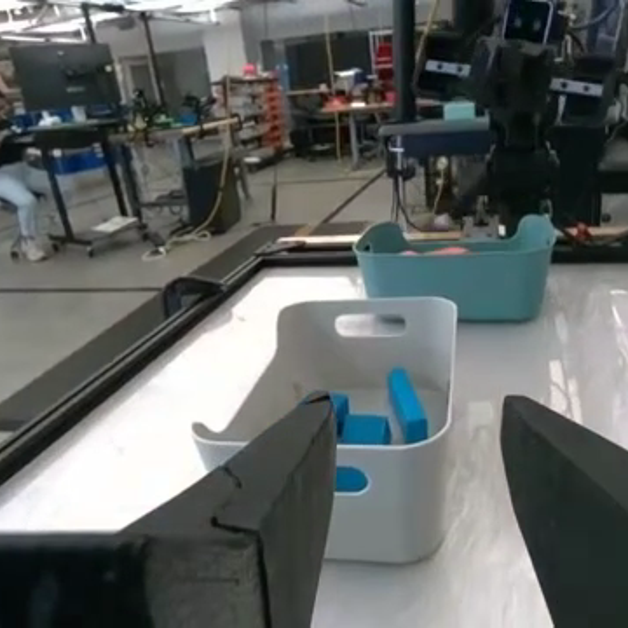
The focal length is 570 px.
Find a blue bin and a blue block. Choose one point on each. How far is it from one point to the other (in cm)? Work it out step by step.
Blue bin: pixel (491, 279), depth ≈ 57.8 cm
Blue block: pixel (405, 402), depth ≈ 39.4 cm
Difference across the image ≈ 13.9 cm
Depth difference = 57.8 - 39.4 = 18.4 cm
Straight-line distance = √(difference across the image² + depth difference²) = √(13.9² + 18.4²) = 23.1 cm
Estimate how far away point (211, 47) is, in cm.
433.0
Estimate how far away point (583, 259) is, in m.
0.691
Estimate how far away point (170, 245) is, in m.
3.614
